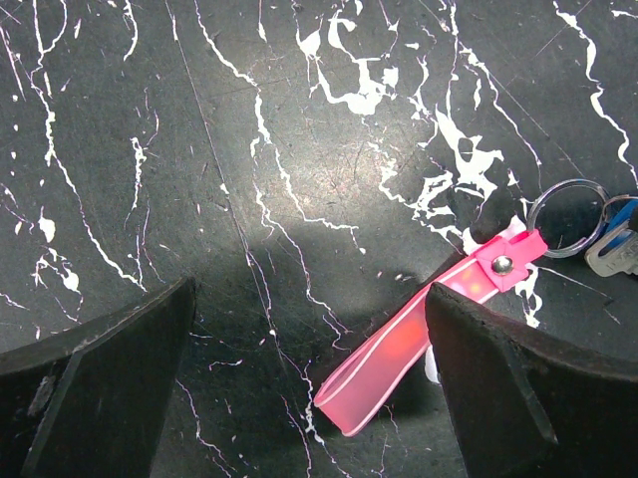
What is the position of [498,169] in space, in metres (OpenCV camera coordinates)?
(0.075, -0.029, 0.157)

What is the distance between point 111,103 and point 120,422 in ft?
0.381

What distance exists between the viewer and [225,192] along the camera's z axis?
15.2 centimetres

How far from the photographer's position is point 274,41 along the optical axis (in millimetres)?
152

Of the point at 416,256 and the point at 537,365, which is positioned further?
the point at 416,256

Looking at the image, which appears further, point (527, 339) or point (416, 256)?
point (416, 256)

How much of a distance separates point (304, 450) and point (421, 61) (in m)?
0.162

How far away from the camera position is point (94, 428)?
0.083 meters

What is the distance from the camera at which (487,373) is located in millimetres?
96

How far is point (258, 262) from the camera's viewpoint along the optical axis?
0.501 ft

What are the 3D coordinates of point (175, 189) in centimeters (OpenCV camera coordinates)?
(-5.2, -2.0, 15.1)

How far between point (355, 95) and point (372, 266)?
0.068 meters

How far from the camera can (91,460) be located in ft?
0.271

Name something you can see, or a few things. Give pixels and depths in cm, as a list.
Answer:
- pink strap (419, 340): 14.6 cm

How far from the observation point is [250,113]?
152 mm

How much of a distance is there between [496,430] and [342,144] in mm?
108

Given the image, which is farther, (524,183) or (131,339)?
(524,183)

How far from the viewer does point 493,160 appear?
0.513 feet
